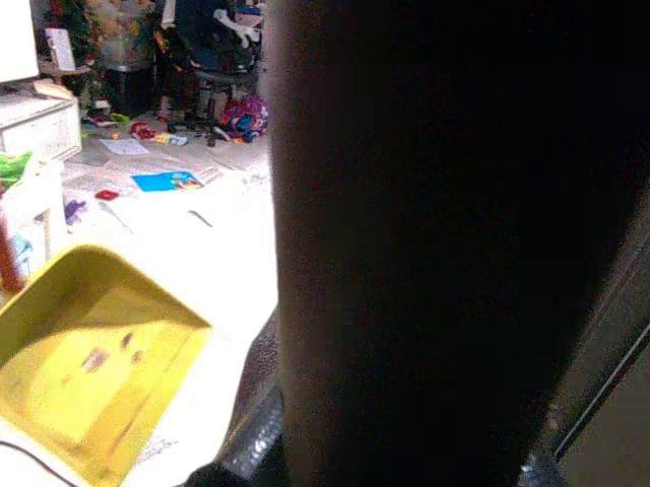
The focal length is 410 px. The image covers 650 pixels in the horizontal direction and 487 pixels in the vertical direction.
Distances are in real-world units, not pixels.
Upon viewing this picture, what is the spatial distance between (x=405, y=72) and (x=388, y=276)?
0.029m

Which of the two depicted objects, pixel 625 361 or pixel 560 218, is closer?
pixel 560 218

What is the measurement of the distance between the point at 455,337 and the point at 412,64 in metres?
0.040

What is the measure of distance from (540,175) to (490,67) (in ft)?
0.052

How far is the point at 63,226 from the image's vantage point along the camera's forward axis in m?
1.083

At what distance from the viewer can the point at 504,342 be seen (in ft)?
0.209

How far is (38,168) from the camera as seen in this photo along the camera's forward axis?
3.150ft

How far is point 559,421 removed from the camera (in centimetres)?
57.5

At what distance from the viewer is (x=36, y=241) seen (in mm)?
1065

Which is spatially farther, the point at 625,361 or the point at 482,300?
the point at 625,361

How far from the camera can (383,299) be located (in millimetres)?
64

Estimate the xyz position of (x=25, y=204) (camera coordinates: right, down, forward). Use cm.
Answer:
(-65.8, -7.4, 90.8)

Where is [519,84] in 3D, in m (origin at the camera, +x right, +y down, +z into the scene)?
(0.025, -0.020, 0.054)

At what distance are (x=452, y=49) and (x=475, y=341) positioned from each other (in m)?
0.042

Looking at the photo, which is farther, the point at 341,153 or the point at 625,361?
the point at 625,361

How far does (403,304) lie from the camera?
2.48 inches

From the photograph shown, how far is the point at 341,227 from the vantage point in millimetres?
63

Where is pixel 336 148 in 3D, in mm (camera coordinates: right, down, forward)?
(2, -13, 60)

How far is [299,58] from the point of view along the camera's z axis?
61mm

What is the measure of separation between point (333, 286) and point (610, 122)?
0.045 meters
